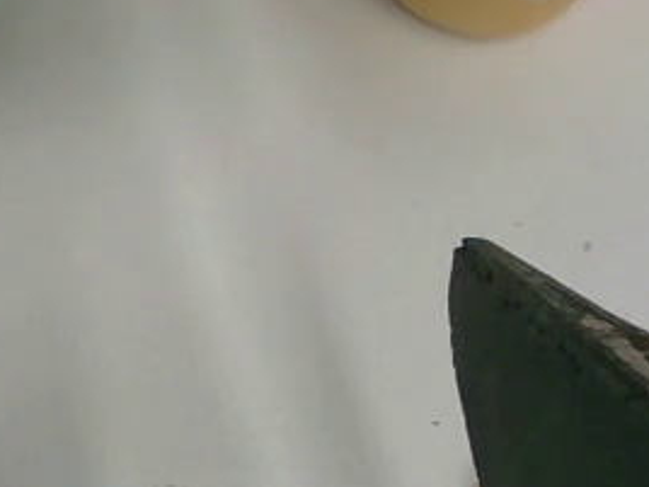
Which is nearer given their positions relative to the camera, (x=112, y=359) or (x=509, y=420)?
(x=509, y=420)

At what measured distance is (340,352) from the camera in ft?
0.854

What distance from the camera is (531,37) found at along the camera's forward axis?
1.043 feet

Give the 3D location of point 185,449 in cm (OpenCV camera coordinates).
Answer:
(-3.2, 4.6, 23.7)

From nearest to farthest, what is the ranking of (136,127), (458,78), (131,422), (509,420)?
(509,420) < (131,422) < (136,127) < (458,78)

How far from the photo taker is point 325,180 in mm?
274

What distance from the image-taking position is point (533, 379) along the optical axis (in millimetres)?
120

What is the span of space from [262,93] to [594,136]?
102 mm

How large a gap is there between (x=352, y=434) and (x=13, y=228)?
93mm

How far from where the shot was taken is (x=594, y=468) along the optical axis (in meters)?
0.105

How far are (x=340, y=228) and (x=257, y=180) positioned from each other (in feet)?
0.080

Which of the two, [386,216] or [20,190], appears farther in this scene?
[386,216]

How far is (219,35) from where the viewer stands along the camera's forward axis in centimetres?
27.4

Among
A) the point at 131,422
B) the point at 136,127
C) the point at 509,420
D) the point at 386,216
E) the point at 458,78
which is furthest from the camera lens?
the point at 458,78

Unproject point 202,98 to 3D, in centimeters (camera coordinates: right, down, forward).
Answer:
(-3.2, -3.7, 26.6)

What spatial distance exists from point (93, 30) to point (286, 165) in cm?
6.1

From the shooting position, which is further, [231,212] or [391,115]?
[391,115]

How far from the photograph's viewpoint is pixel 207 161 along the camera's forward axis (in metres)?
0.262

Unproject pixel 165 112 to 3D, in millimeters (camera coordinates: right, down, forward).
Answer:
(-41, -33, 261)

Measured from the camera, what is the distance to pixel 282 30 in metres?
0.283

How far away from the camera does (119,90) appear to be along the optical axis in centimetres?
25.7

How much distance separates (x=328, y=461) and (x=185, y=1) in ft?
0.402

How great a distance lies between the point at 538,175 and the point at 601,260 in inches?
1.11
